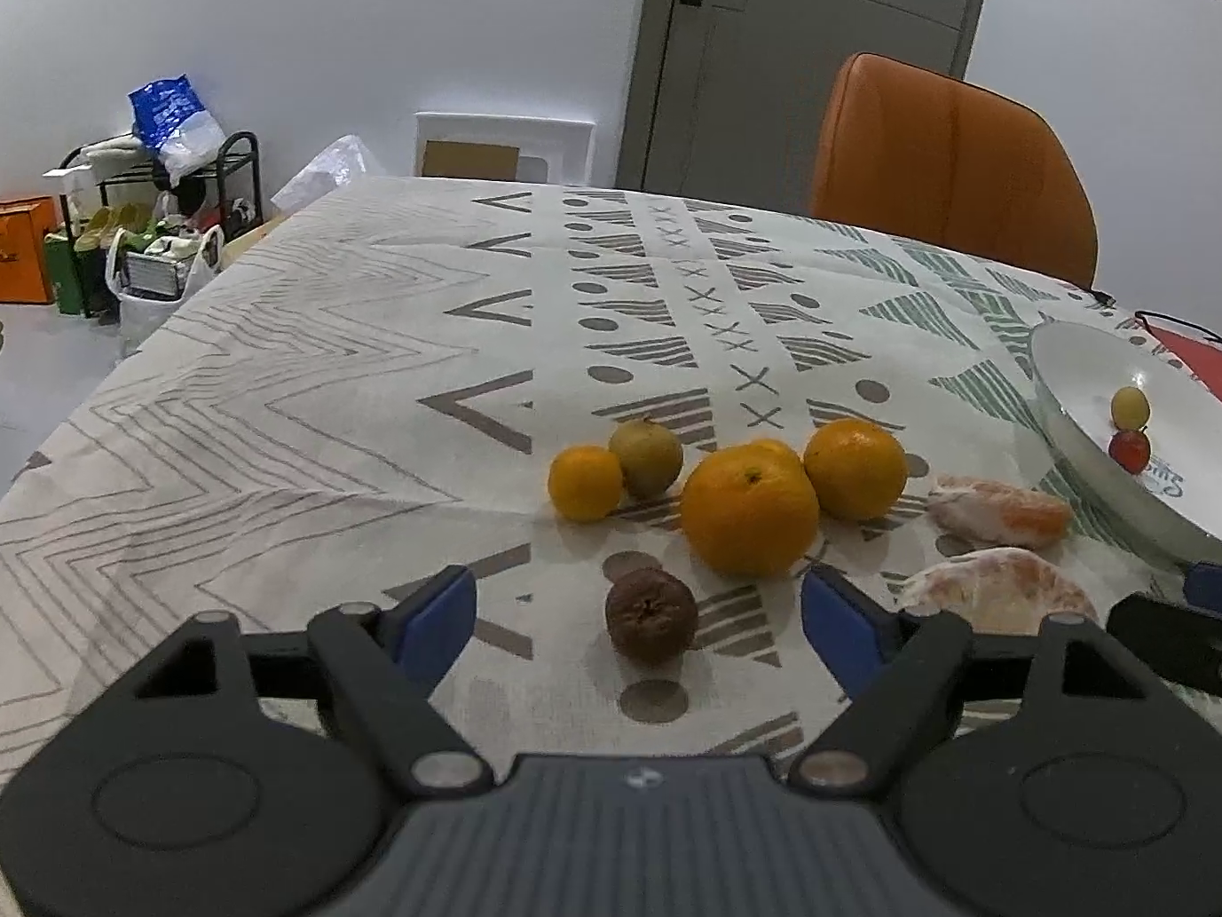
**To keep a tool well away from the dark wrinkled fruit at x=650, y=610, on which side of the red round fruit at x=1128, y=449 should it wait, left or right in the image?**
right

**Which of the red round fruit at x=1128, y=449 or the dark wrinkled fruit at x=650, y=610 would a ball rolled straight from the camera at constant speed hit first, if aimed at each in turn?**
the dark wrinkled fruit

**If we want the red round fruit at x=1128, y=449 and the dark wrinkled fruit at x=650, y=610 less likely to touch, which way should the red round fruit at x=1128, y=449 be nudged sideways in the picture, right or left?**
right

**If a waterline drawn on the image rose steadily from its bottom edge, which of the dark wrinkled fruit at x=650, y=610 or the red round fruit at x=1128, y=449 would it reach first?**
the dark wrinkled fruit

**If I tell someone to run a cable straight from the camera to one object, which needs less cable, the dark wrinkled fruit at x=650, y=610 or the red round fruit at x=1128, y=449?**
the dark wrinkled fruit

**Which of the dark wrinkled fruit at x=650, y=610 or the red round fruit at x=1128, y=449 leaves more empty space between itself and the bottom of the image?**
the red round fruit

